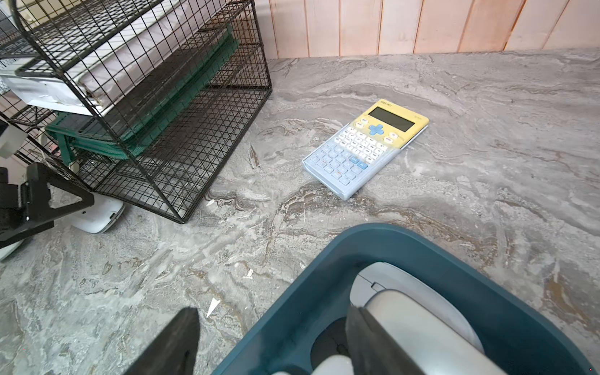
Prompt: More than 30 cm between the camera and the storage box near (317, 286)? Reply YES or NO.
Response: NO

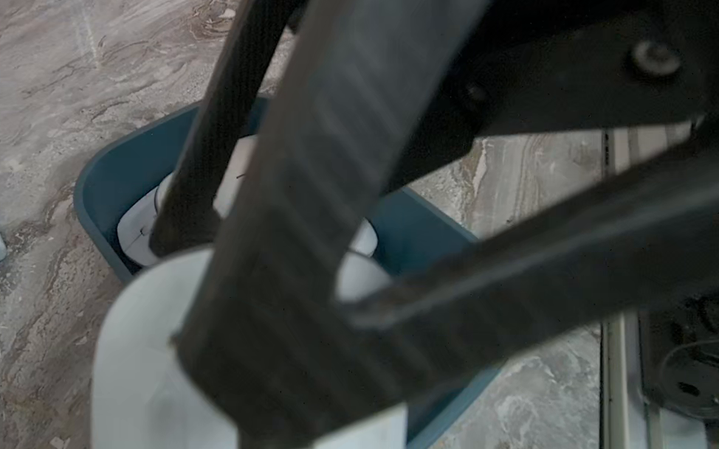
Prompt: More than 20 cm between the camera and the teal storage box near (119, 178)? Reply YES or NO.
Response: YES

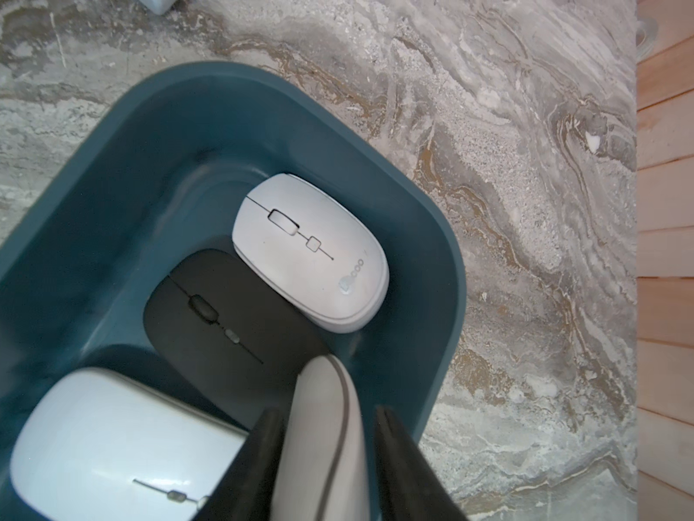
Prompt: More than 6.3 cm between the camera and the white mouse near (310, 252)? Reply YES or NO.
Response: YES

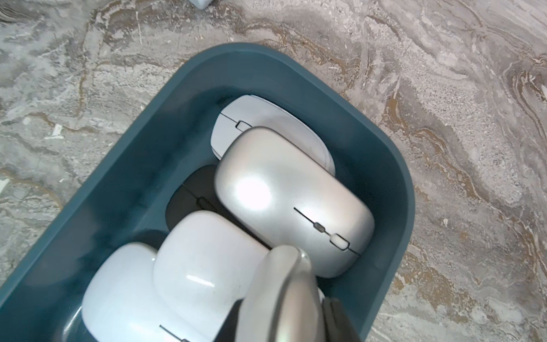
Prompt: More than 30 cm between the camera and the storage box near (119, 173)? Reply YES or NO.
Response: NO

